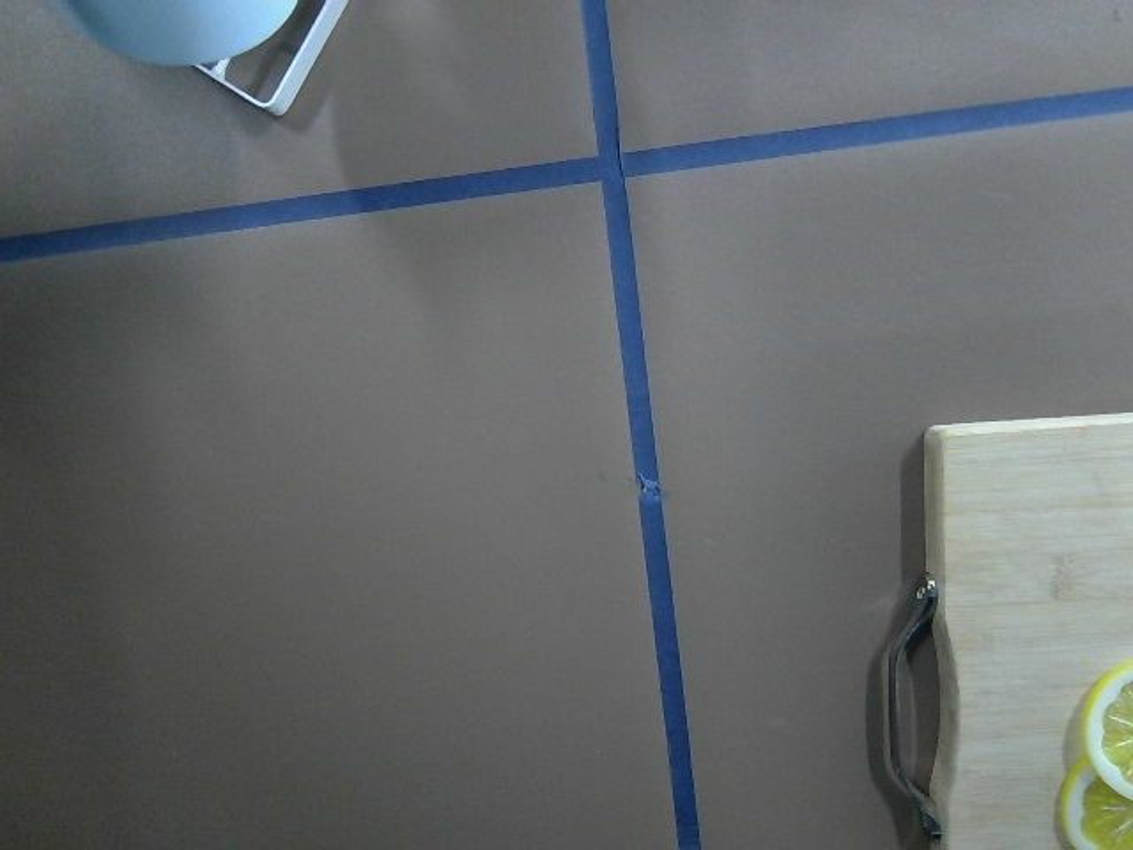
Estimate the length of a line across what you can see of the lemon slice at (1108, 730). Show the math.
Actual size ≈ 4.2 cm
Opposite edges: (1108, 673), (1108, 783)
Apparent size = 783 - 673 = 110 px
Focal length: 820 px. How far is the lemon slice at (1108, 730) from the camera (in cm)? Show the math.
Distance = focal length × actual size / apparent size = 820 × 4.2 / 110 = 31.3 cm
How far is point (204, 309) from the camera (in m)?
0.35
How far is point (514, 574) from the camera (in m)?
0.36
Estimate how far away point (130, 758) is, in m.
0.38
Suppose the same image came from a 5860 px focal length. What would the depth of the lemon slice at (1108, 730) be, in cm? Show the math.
Distance = focal length × actual size / apparent size = 5860 × 4.2 / 110 = 223.7 cm
